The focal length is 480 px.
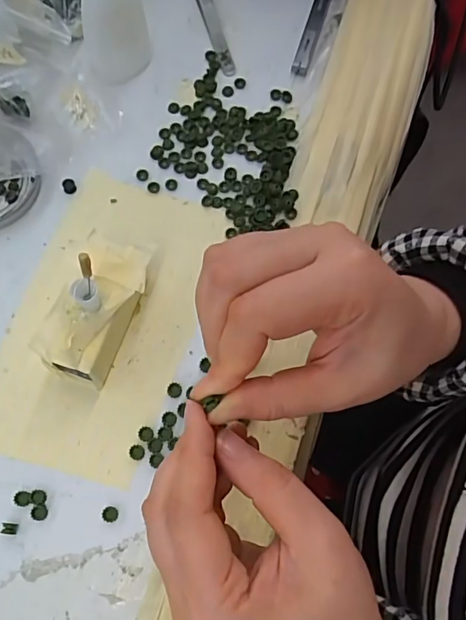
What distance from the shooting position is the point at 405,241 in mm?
279

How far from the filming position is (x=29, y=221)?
32.6cm

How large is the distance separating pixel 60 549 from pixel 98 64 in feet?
1.087

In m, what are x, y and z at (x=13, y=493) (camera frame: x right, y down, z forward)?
(-0.129, 0.109, 0.250)

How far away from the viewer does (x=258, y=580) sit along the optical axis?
164mm

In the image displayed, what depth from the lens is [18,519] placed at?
0.244m

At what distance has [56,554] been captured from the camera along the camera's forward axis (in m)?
0.238

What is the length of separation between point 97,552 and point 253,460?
0.417ft

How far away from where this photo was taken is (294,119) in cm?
37.0

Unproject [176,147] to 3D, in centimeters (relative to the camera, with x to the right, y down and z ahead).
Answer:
(-4.3, -10.3, 35.6)

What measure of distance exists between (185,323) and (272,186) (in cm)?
11.0

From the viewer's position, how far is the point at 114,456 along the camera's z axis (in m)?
0.262

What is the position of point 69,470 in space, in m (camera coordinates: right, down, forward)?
(-0.098, 0.098, 0.258)

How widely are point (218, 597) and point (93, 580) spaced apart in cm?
11.9

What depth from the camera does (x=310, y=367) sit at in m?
0.199

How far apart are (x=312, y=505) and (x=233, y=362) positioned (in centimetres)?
6.3

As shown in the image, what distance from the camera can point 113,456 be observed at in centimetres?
26.2
